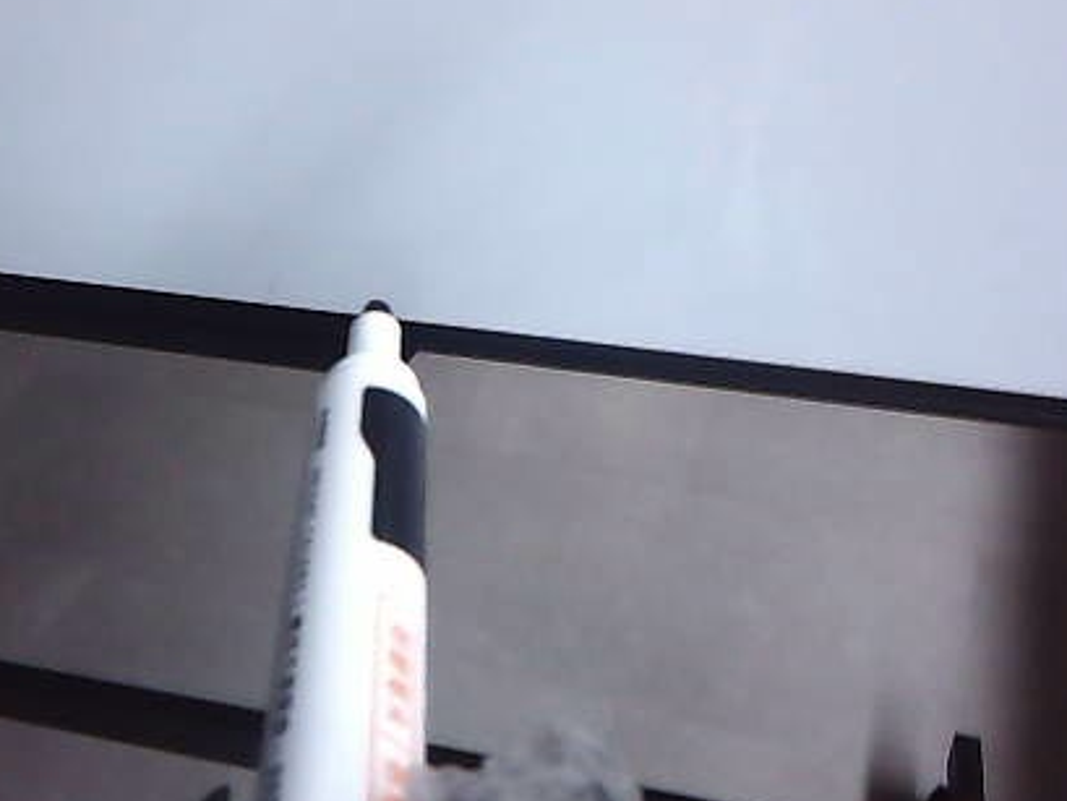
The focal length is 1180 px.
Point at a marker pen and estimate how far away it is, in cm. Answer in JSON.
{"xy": [345, 708], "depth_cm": 10.7}
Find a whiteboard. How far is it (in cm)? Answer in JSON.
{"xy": [880, 79], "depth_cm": 40.9}
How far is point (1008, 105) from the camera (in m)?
0.404
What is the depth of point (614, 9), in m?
0.417
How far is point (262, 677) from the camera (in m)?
1.313
